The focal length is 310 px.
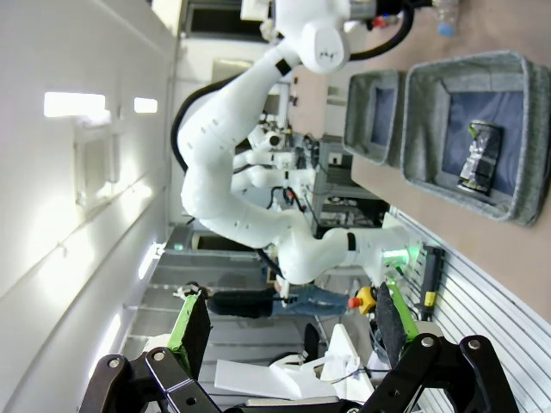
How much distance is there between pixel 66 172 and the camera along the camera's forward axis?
2131 mm

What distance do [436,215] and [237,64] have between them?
5.273 metres

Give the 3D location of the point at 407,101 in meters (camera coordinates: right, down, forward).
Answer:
(0.248, -0.208, 0.528)

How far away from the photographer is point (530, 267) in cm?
32.9

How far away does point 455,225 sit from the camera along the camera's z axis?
1.684 ft

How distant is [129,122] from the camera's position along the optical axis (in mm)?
3466

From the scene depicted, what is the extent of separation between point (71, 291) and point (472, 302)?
2.679m

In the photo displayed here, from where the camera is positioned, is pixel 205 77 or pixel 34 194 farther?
pixel 205 77

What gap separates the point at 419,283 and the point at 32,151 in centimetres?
228.7

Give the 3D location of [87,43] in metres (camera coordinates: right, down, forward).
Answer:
(-1.658, -1.509, 2.151)

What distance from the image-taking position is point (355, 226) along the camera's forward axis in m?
2.278

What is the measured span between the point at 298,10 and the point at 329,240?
59.9 cm

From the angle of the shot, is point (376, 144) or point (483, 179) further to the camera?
point (376, 144)

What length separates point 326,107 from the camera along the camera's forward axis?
1822 mm

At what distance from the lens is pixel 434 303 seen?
2.443 ft

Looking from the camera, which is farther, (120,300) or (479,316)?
(120,300)

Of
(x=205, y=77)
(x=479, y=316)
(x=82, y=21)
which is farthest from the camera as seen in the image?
(x=205, y=77)

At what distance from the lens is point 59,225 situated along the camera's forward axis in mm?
2050

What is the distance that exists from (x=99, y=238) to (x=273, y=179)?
194.4 centimetres

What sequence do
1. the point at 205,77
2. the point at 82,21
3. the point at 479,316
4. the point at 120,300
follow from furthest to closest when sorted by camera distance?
1. the point at 205,77
2. the point at 120,300
3. the point at 82,21
4. the point at 479,316

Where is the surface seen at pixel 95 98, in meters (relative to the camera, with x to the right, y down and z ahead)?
(-1.693, -1.093, 2.523)

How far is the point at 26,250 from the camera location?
1.611 metres

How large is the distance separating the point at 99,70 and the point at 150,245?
9.042ft
